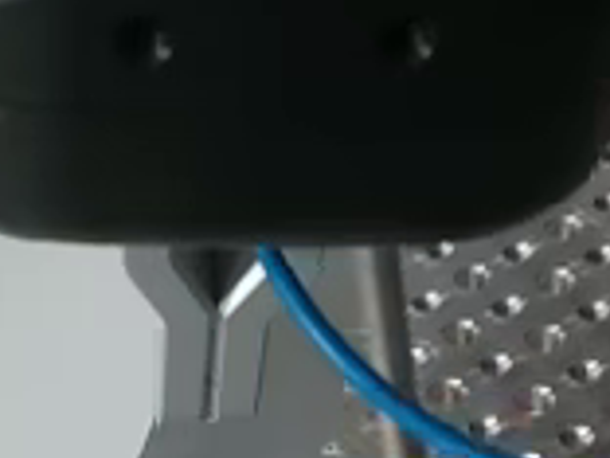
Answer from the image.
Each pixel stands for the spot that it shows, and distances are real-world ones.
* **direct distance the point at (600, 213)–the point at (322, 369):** 8.7 cm
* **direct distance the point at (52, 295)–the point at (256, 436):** 107.4 cm
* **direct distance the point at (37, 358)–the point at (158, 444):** 99.8 cm
